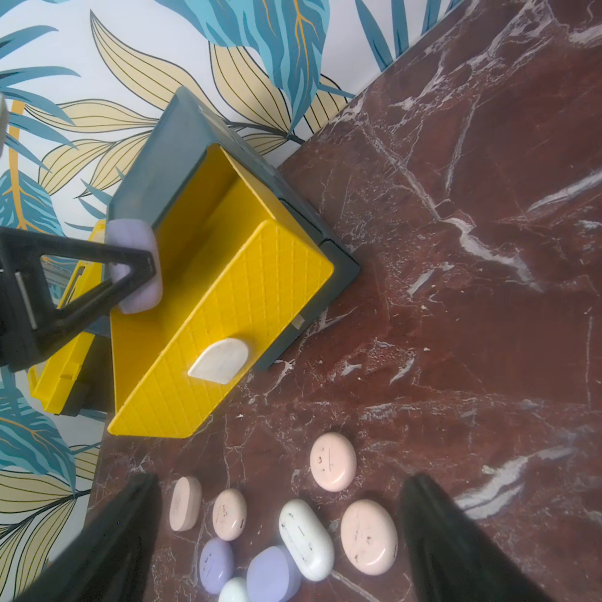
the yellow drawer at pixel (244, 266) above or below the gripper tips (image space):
Above.
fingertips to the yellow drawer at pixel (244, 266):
Left by 23 mm / up by 8 mm / forward by 135 mm.
